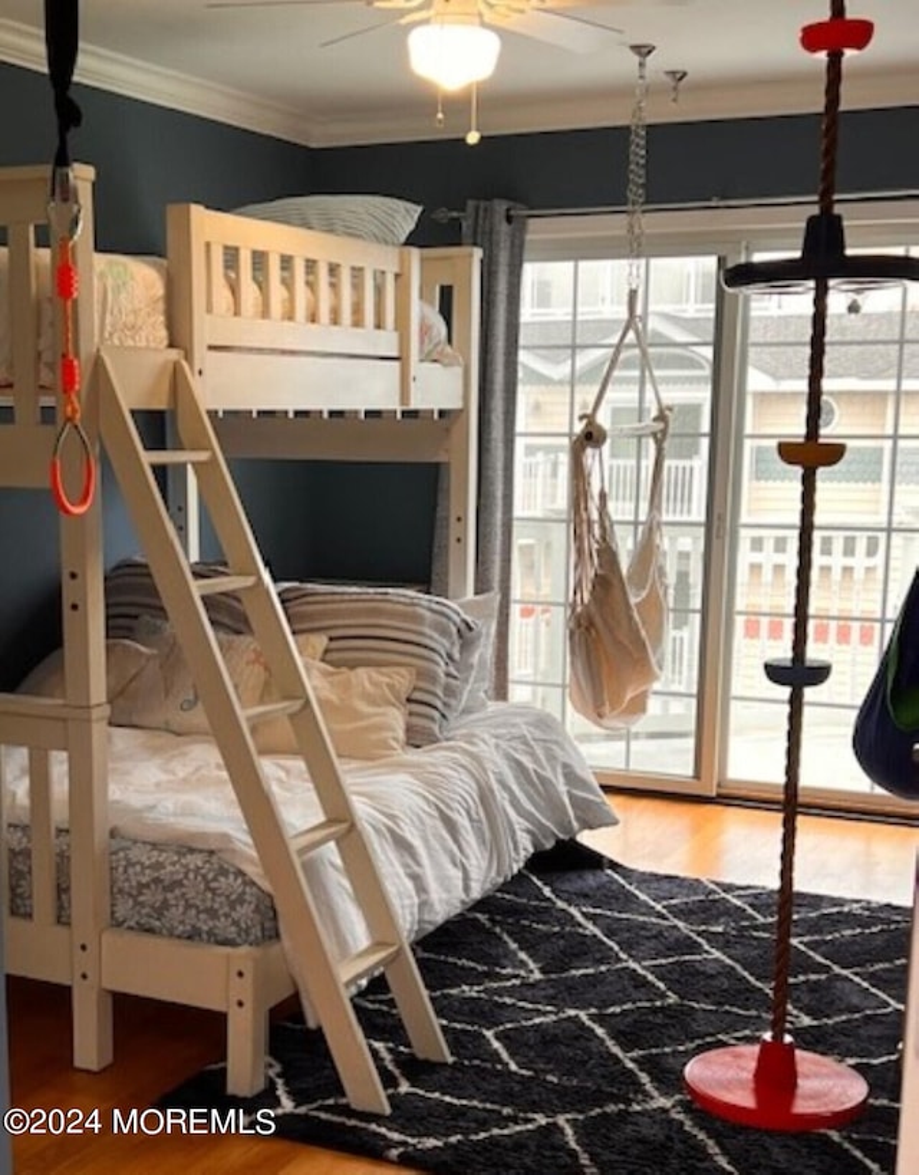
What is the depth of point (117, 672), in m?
3.855
